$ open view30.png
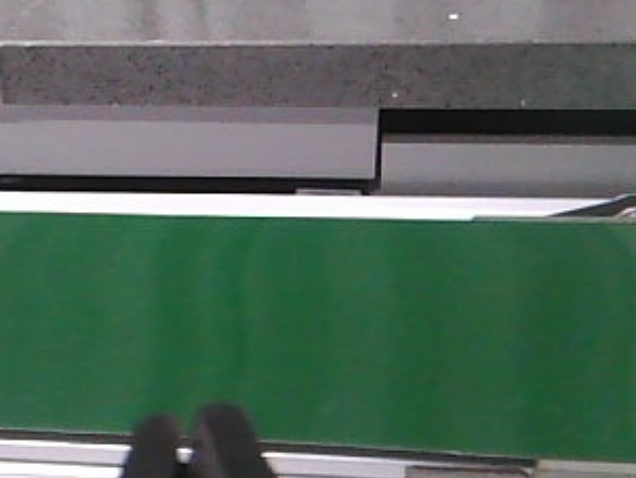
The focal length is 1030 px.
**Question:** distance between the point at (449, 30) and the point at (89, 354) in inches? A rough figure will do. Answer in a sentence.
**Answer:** The distance of the point at (449, 30) from the point at (89, 354) is about 13 inches.

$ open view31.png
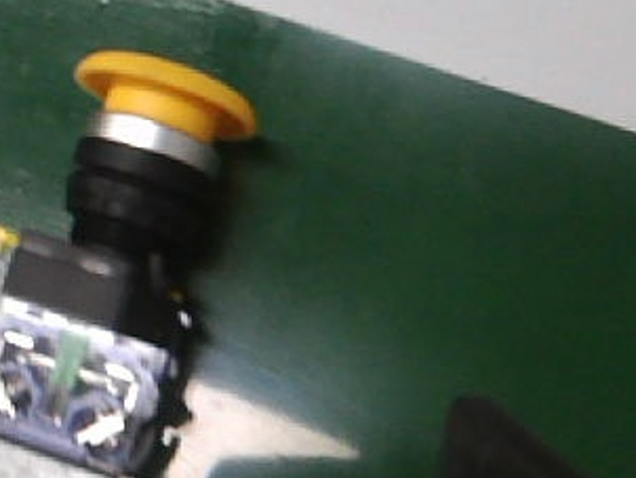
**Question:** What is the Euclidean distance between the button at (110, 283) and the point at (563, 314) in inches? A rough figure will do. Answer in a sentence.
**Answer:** Between the button at (110, 283) and the point at (563, 314), the distance is 3 inches.

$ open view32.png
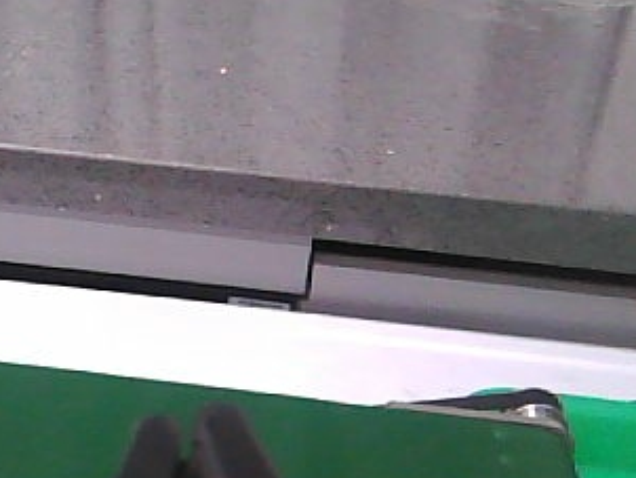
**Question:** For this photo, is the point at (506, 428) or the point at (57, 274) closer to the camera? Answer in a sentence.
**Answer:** Comparing how far the point at (506, 428) and the point at (57, 274) are from the camera, the nearer is the point at (506, 428).

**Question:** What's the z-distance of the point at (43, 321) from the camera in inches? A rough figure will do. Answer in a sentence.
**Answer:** In this image, the depth of the point at (43, 321) is roughly 23 inches.

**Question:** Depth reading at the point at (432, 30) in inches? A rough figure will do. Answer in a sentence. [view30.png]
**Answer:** The camera is separated from the point at (432, 30) by 23 inches.

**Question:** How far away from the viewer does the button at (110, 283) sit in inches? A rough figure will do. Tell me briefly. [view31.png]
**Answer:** The button at (110, 283) is at a depth of 8 inches.

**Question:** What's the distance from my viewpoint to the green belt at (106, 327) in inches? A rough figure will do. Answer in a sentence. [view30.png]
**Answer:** The distance between the lens and the green belt at (106, 327) is 14 inches.

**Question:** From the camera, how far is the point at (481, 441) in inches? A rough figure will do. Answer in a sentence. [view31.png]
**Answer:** The point at (481, 441) has a depth from the camera of 4 inches.

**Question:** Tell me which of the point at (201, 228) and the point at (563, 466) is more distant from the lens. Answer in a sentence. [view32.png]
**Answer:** Between the point at (201, 228) and the point at (563, 466), the one lying at greater depth is the point at (201, 228).

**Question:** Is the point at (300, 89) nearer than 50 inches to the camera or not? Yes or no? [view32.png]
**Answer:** yes

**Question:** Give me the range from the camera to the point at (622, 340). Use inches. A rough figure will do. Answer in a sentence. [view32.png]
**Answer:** Relative to the camera, the point at (622, 340) sits at a depth of 25 inches.

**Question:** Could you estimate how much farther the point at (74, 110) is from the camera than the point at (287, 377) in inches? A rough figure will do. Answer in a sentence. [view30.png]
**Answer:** Relative to the camera, the point at (74, 110) is deeper than the point at (287, 377) by 10 inches.

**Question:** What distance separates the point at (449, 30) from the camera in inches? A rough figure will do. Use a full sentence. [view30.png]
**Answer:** The distance from the camera to the point at (449, 30) comes out to 23 inches.

